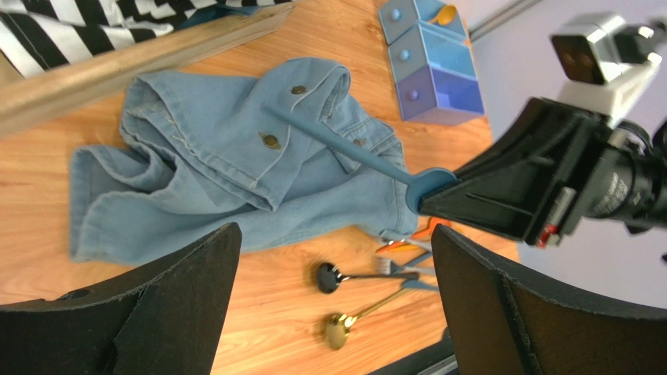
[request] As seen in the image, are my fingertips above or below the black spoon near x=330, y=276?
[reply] above
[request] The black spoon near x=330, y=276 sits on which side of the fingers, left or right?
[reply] left
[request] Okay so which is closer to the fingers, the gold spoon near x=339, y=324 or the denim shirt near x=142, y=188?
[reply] denim shirt
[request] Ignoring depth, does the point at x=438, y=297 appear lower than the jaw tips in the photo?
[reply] yes
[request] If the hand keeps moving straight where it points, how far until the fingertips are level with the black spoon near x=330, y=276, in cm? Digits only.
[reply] 10.4
